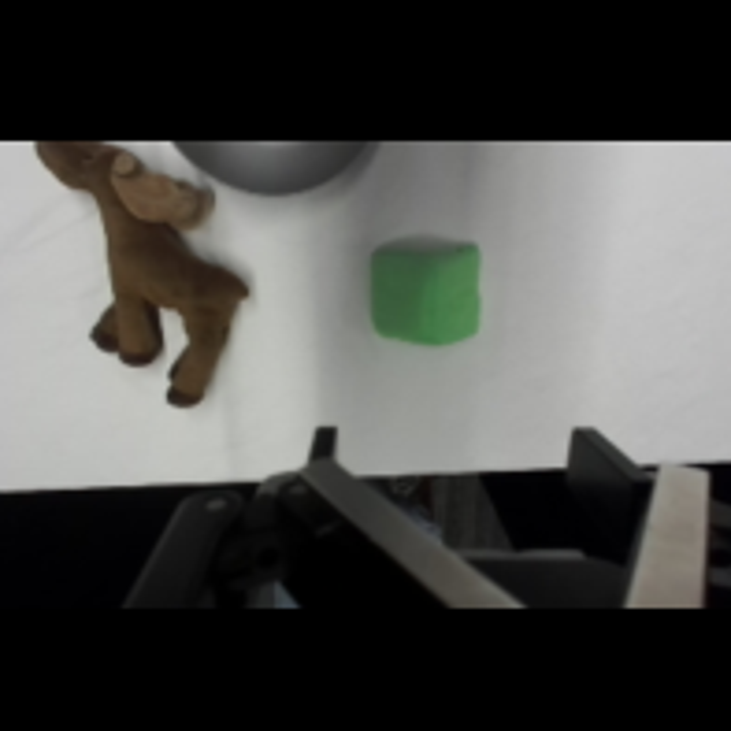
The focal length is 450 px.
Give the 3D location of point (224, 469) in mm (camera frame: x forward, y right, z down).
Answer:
(475, -151, 111)

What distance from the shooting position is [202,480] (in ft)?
1.568

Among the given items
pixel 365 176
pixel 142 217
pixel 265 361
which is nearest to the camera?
pixel 142 217

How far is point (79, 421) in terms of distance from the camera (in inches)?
17.80

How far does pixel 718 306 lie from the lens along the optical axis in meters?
0.442

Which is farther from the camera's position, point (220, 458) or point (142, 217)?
point (220, 458)

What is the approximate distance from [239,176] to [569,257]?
0.982ft

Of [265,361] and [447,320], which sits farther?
[265,361]

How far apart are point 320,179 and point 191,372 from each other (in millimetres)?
195

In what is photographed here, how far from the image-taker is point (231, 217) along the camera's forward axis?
1.312 feet

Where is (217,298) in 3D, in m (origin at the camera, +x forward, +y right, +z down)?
(0.375, -0.123, -0.055)

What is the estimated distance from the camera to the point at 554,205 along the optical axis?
40.8cm

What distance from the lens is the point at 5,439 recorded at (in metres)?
0.455

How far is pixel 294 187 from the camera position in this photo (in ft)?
1.123

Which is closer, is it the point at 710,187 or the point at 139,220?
the point at 139,220

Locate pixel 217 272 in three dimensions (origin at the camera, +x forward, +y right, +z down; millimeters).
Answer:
(375, -123, -77)

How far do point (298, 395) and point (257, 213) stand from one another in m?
0.175

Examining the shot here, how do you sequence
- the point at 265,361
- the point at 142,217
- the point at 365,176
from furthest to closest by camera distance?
the point at 265,361 > the point at 365,176 > the point at 142,217

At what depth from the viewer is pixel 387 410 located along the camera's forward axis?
1.516 ft

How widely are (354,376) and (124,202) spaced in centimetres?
24.2

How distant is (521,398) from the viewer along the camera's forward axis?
46.4cm

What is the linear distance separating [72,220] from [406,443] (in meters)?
0.373

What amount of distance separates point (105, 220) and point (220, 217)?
0.090m
